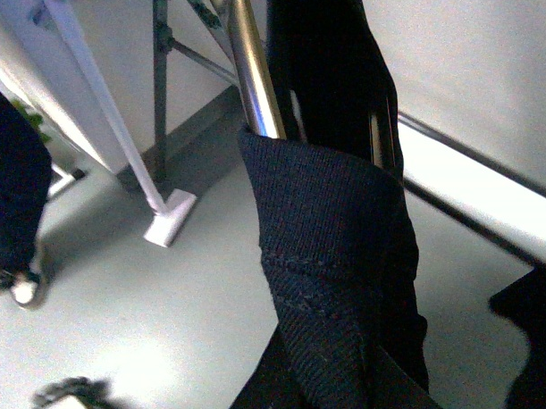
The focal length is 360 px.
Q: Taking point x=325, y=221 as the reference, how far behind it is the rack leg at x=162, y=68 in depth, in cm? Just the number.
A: 99.8
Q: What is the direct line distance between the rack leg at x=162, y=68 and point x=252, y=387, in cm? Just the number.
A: 114.7
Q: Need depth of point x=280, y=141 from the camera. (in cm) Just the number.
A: 7.2
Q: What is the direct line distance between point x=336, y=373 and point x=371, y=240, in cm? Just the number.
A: 2.6
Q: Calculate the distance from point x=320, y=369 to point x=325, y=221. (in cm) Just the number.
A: 2.8
